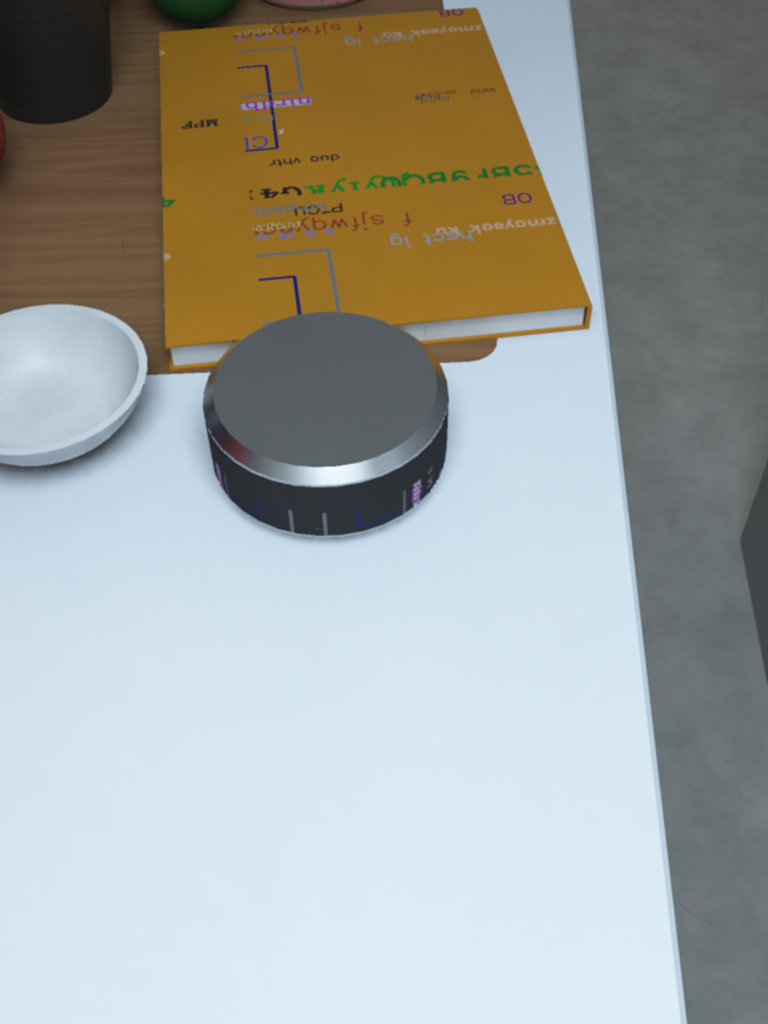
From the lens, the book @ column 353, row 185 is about 51.3 centimeters away.
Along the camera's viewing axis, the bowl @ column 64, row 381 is 44.7 centimeters out.
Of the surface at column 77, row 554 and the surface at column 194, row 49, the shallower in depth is the surface at column 77, row 554.
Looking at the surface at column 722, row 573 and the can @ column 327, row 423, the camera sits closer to the can @ column 327, row 423.
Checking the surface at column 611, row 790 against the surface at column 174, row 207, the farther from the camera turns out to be the surface at column 174, row 207.
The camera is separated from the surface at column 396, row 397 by 39.6 centimeters.
